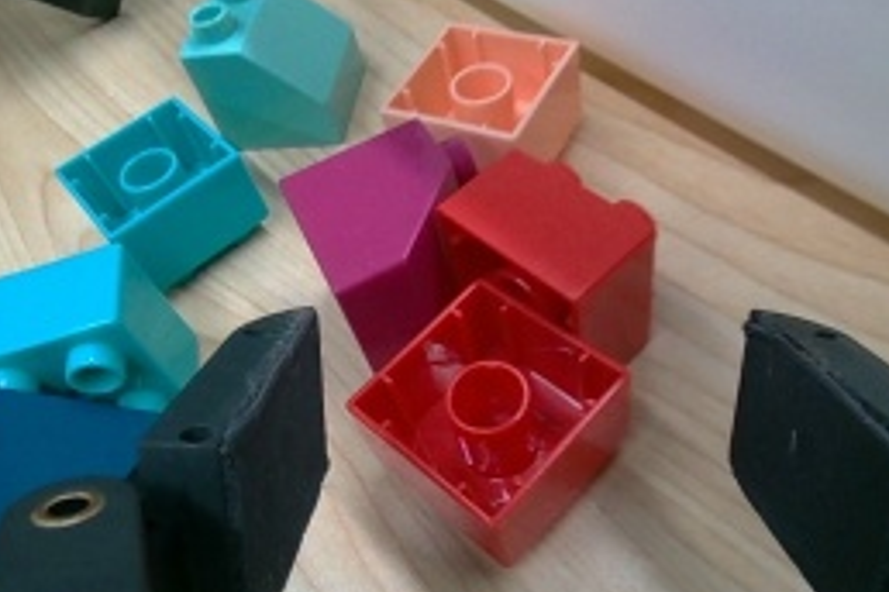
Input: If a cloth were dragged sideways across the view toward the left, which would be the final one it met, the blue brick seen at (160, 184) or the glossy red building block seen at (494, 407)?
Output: the blue brick
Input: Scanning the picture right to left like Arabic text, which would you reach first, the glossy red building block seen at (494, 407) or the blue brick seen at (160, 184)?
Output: the glossy red building block
